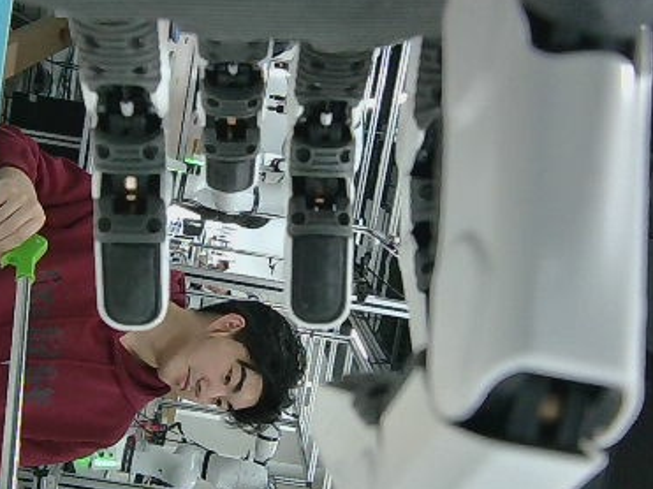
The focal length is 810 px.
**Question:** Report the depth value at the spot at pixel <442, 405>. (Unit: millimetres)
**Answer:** The depth is 92 millimetres.

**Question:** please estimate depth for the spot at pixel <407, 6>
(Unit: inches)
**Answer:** I'd say 3.9 inches.

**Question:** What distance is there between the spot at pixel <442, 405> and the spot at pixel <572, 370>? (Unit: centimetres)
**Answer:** The distance is about 1.5 centimetres.

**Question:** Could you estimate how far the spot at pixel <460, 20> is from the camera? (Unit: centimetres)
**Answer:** Somewhere near 8.9 centimetres.

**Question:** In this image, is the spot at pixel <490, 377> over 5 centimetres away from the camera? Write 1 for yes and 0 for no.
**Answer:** 1

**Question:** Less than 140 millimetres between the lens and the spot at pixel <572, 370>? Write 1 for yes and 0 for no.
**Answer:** 1

